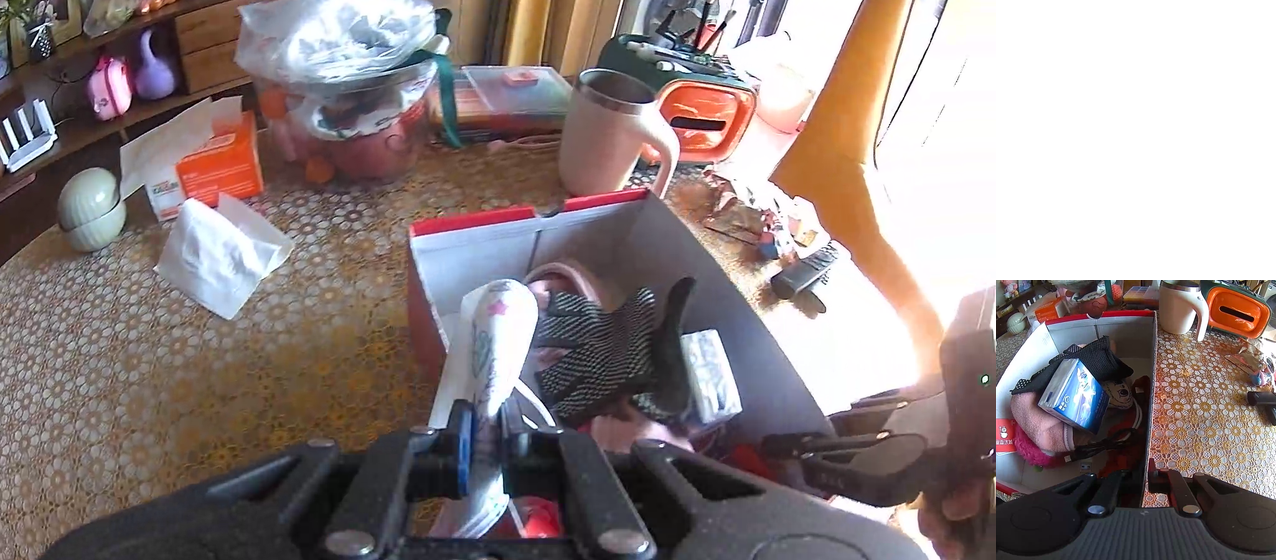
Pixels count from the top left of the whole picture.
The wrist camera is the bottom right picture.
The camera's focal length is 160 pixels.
the cardboard box at (x=1100, y=326) range from camera (inches): 9.4
point (x=1074, y=470) camera range (inches): 7.9
point (x=1138, y=387) distance from lens (inches): 8.5
further back: point (x=1142, y=290) or point (x=1246, y=442): point (x=1142, y=290)
point (x=1020, y=474) camera range (inches): 7.7
